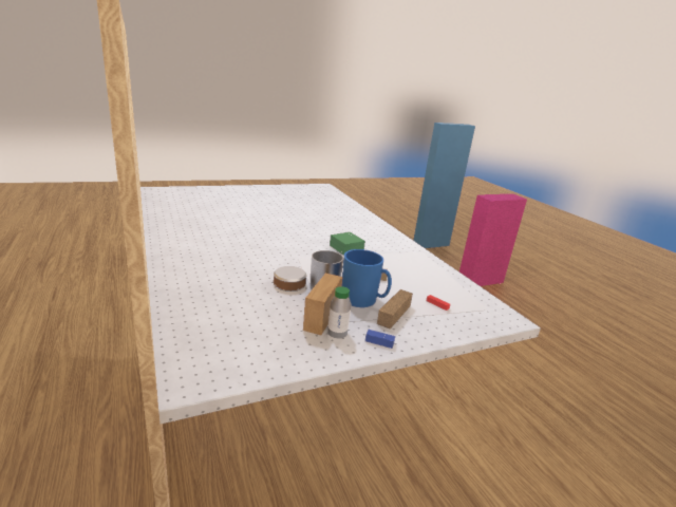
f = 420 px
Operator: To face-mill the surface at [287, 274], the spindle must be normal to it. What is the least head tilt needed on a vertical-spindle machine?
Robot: 1°
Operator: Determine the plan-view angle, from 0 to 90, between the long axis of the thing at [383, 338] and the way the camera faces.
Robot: 74°
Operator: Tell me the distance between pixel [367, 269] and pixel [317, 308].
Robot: 0.17 metres
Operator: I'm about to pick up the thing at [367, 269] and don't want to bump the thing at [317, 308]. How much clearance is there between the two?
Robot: 0.02 metres
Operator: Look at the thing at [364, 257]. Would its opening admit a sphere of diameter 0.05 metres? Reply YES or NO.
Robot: YES
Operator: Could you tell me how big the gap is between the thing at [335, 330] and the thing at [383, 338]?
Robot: 0.04 metres
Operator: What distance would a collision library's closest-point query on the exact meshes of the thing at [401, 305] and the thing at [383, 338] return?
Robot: 0.05 metres
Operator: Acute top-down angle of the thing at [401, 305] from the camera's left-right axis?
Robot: 60°
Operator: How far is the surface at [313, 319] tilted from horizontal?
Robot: 90°
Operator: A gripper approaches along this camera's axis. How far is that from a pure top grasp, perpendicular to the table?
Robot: 66°
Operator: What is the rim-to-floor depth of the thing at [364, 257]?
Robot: 0.11 metres
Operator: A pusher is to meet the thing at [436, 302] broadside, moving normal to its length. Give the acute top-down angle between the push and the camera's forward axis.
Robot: 43°
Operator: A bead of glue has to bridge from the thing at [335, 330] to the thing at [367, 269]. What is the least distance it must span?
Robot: 0.09 metres
